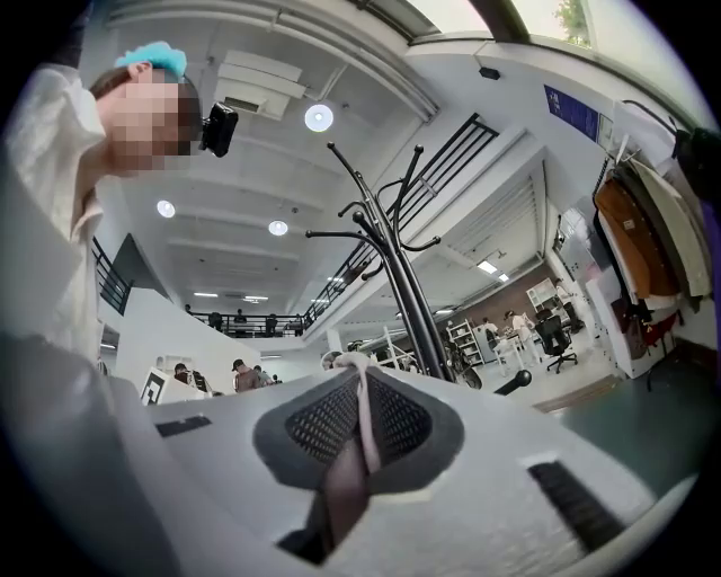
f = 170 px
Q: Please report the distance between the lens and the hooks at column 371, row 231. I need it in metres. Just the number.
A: 0.33
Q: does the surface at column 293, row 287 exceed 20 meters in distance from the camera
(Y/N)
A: N
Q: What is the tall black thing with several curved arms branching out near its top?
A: It is a black coat stand.
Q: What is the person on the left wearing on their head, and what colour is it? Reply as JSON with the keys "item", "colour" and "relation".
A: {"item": "fluffy headband or hair band", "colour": "light blue", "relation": "on the person's head"}
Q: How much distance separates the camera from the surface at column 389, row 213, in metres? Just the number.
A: 3.29
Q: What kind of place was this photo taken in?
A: It was taken inside a large, white, high-ceilinged workspace with an upper level behind black railings.
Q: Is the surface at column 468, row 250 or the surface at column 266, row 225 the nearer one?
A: surface at column 468, row 250
